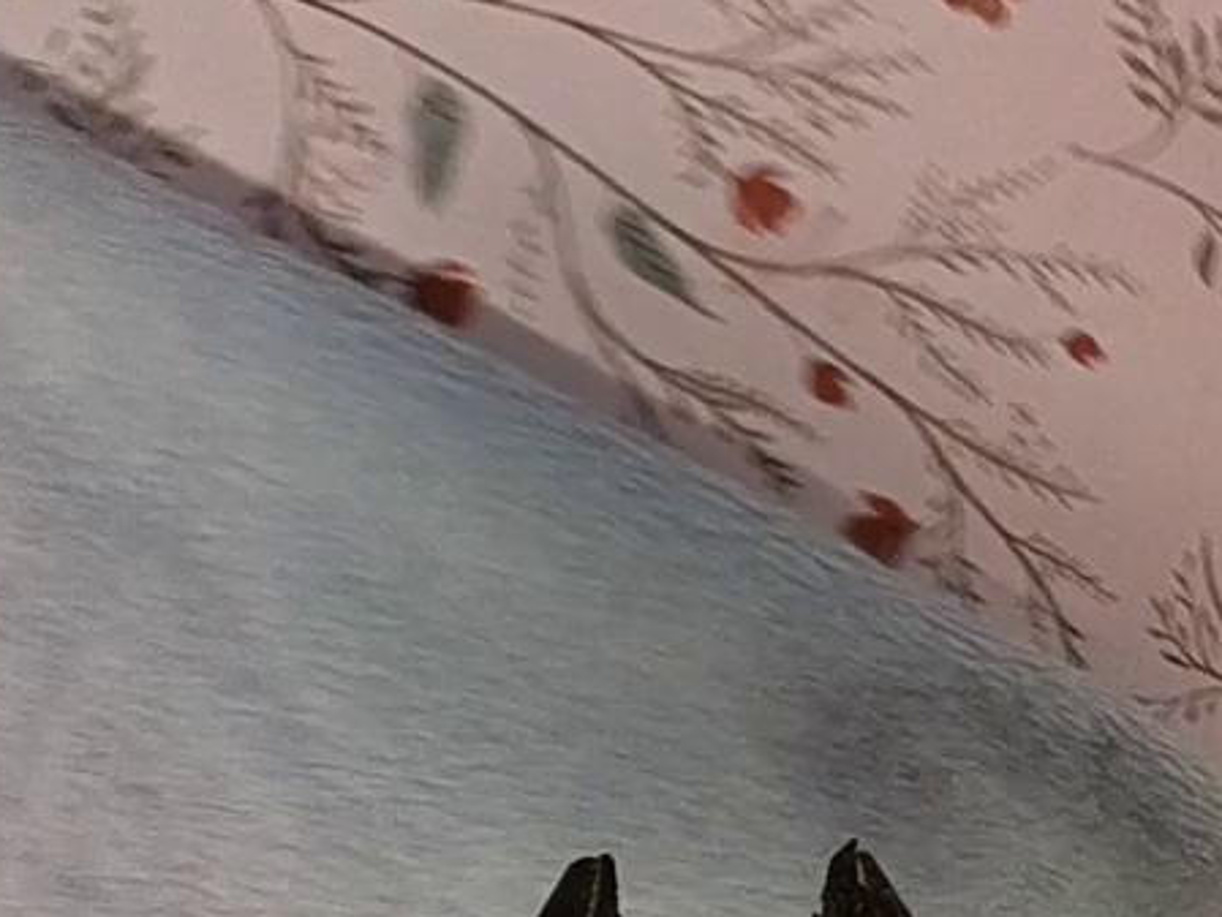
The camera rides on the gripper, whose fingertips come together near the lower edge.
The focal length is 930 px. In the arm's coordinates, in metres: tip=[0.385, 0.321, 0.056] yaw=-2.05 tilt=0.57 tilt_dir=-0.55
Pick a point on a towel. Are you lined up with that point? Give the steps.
Towel: at (262, 635)
Where the gripper would land: (704, 793)
Error right in the picture ≈ -0.070 m
Error up in the picture ≈ 0.024 m
Picture right, in the arm's axes = (cos(yaw), sin(yaw)) = (cos(-2.05), sin(-2.05)) = (-0.461, -0.887)
Picture up, in the arm's axes = (-sin(yaw), cos(yaw)) = (0.887, -0.461)
Move = error right × picture right + error up × picture up = -0.070 × (-0.461, -0.887) + 0.024 × (0.887, -0.461) = (0.054, 0.051) m
Goal = tip + move = (0.385, 0.321) + (0.054, 0.051) = (0.439, 0.372) m
Distance to move = √(0.054² + 0.051²) = 0.074 m
Lined up (within 0.02 m)? 0.074 ≥ 0.02, so no
